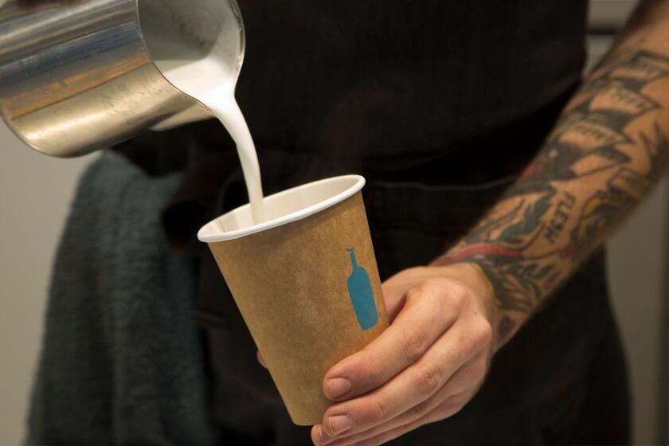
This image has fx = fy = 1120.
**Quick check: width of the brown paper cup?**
7.5 centimetres

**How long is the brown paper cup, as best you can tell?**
12.1 centimetres

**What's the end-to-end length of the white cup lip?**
8.7 centimetres

